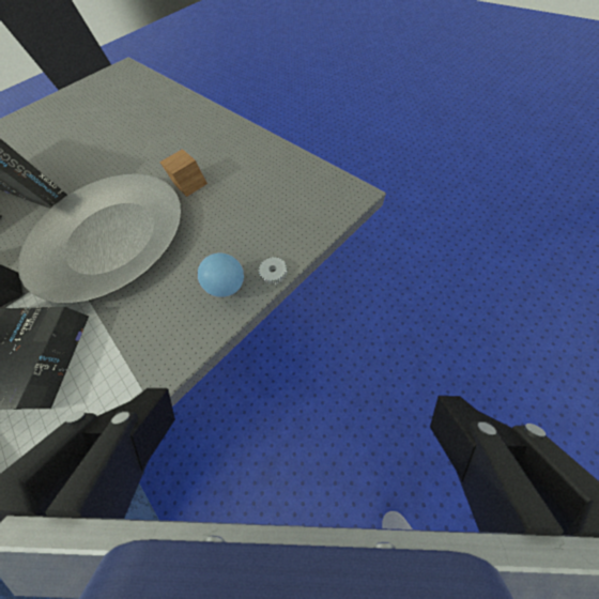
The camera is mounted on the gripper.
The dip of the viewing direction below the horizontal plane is 65 degrees.
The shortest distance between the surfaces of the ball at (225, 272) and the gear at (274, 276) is 21 millimetres.
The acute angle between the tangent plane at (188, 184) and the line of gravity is 0 degrees.
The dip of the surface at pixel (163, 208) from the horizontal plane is 17 degrees.
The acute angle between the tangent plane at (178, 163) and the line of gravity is 89 degrees.
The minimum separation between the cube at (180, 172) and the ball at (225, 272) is 181 millimetres.
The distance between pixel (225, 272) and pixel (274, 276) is 67 millimetres.
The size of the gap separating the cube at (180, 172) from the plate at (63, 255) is 11 millimetres.
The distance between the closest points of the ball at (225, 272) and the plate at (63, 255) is 80 millimetres.
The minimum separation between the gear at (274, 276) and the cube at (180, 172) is 213 millimetres.
